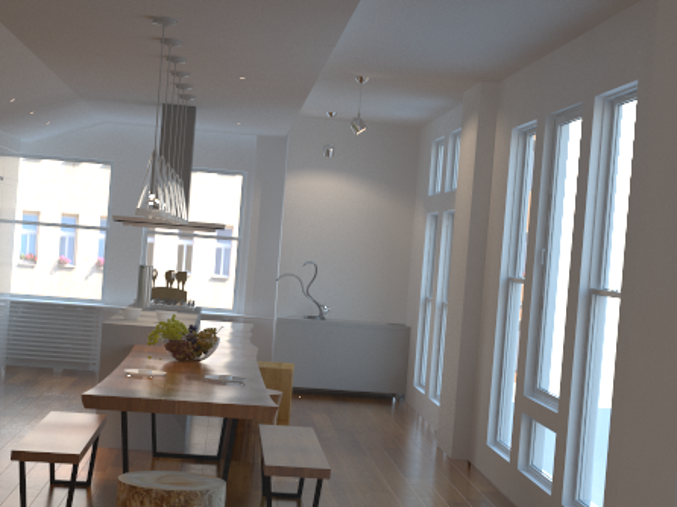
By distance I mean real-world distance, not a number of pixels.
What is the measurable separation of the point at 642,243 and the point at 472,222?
13.4 feet

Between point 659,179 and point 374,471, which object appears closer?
point 659,179

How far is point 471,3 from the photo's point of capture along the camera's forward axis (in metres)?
6.69

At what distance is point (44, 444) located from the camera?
6.59 m

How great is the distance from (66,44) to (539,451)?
3.69m

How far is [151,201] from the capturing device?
6.73m

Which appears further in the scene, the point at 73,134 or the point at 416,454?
the point at 73,134

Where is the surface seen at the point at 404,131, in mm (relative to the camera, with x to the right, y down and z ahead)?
(663, -1221, 13491)

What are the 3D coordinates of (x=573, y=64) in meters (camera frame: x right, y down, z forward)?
(1.30, -1.05, 7.46)

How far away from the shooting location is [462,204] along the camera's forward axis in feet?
32.7

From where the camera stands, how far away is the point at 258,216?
1384 centimetres

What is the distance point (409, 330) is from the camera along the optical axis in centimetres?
1309

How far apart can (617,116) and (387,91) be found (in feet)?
12.9

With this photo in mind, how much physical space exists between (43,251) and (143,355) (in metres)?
5.99

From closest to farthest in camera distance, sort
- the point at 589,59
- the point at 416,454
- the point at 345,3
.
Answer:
1. the point at 345,3
2. the point at 589,59
3. the point at 416,454

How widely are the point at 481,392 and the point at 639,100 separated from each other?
3.59 meters

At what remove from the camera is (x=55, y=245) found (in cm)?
1386

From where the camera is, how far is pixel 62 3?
6.58m

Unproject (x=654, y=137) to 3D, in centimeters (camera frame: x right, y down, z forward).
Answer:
(129, -47, 548)

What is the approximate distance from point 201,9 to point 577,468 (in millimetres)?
2992

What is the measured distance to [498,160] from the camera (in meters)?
9.36

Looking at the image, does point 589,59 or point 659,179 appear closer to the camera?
point 659,179

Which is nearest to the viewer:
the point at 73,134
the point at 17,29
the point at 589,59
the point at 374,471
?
the point at 589,59
